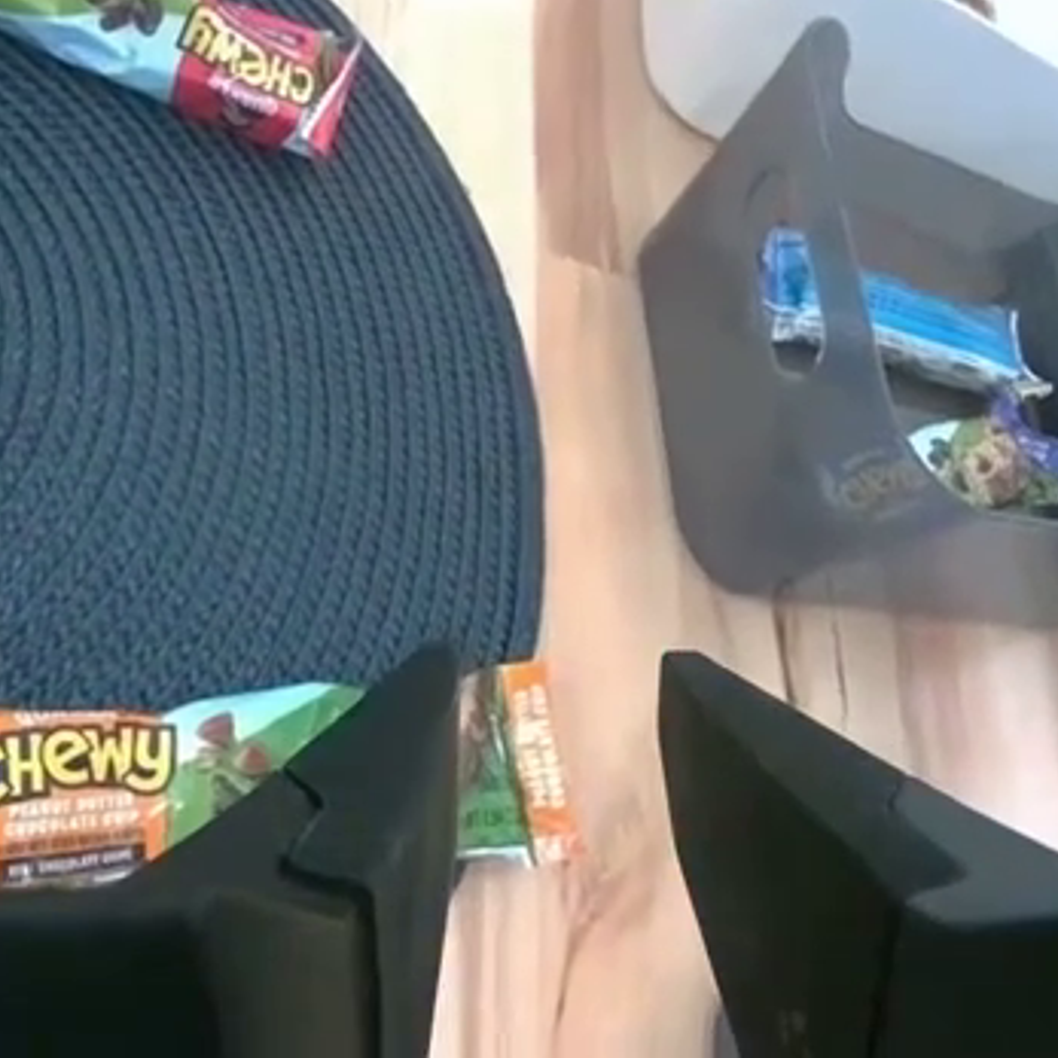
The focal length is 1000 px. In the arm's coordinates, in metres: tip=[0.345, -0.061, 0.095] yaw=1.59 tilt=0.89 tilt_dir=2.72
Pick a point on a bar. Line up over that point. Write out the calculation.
Bar: pixel (150, 785)
Going straight down, the gripper lands at: (272, 807)
Offset right in the image ≈ -0.027 m
Offset up in the image ≈ 0.001 m
Image right, in the arm's axes = (cos(yaw), sin(yaw)) = (cos(1.59), sin(1.59)) = (-0.019, 1.000)
Image up, in the arm's axes = (-sin(yaw), cos(yaw)) = (-1.000, -0.019)
Move = offset right × image right + offset up × image up = -0.027 × (-0.019, 1.000) + 0.001 × (-1.000, -0.019) = (0.000, -0.027) m
Target = tip + move = (0.345, -0.061) + (0.000, -0.027) = (0.345, -0.088) m
Length of the move = √(0.000² + (-0.027)²) = 0.027 m
Already lined up (within 0.02 m)? 0.027 ≥ 0.02, so no
